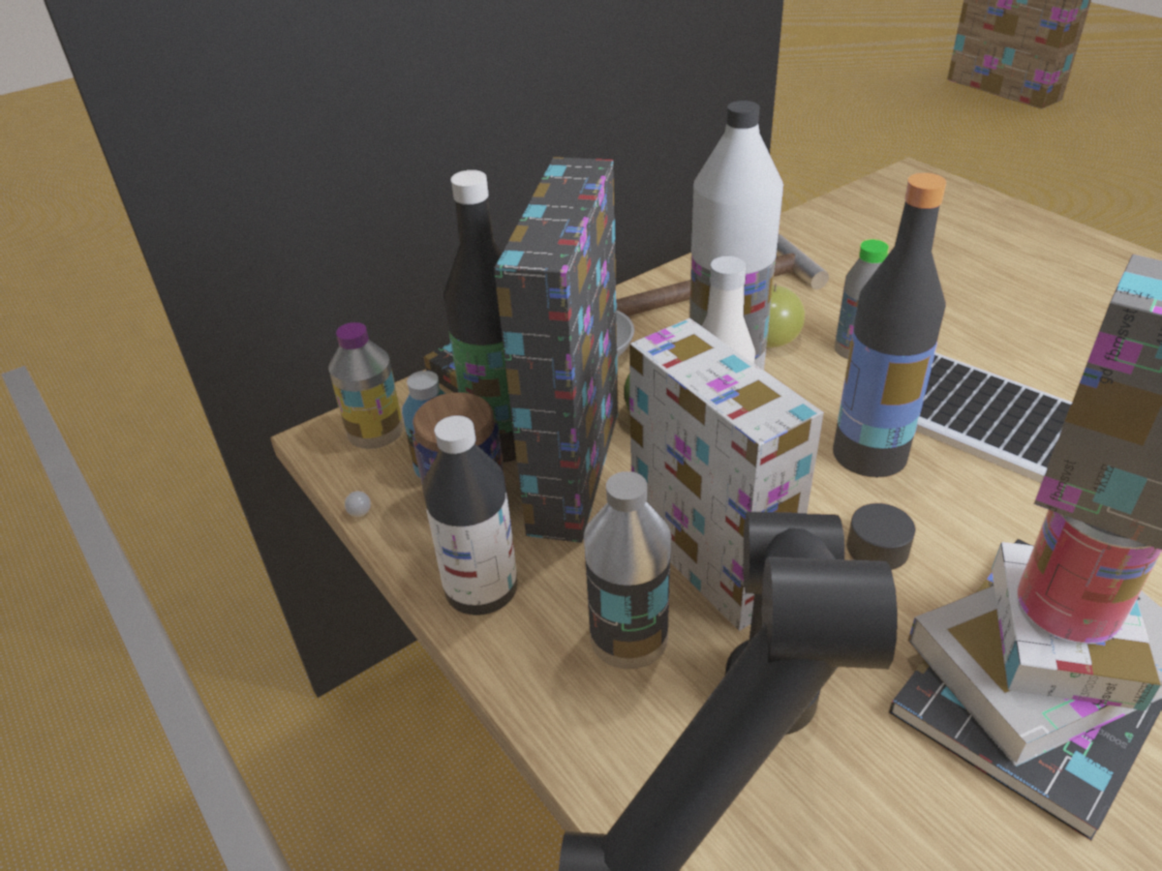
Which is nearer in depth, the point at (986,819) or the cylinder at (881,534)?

The point at (986,819) is nearer the lens.

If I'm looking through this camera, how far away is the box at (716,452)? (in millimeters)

I'd say 721 mm.

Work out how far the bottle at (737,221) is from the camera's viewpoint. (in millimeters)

Looks like 917 mm.

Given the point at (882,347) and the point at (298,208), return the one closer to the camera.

The point at (882,347), I think.

